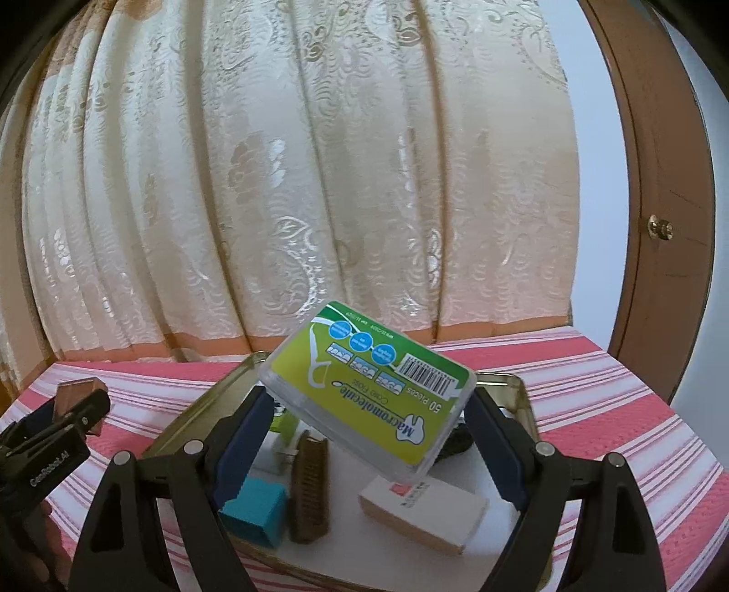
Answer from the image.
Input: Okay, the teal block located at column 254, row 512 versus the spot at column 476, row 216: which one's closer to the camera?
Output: the teal block located at column 254, row 512
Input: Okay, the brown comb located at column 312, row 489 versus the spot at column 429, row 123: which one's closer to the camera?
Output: the brown comb located at column 312, row 489
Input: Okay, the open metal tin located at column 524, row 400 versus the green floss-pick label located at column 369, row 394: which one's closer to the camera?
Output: the green floss-pick label
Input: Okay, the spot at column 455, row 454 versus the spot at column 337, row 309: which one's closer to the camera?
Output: the spot at column 337, row 309
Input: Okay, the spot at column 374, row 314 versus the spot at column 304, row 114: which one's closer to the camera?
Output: the spot at column 304, row 114
